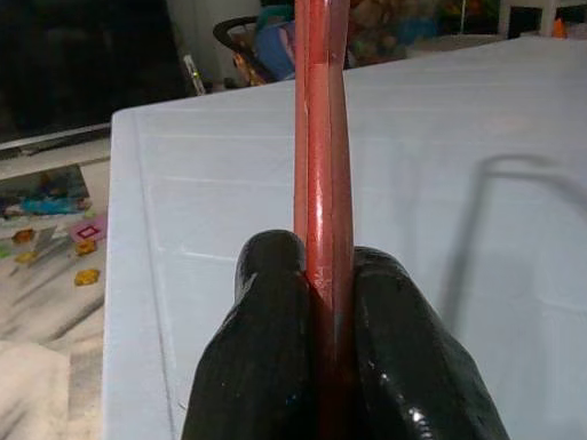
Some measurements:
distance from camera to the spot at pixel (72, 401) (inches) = 42.4
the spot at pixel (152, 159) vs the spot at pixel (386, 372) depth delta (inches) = 17.0
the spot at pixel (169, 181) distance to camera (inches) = 17.0
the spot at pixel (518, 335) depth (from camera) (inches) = 8.5
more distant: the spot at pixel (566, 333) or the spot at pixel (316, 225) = spot at pixel (566, 333)
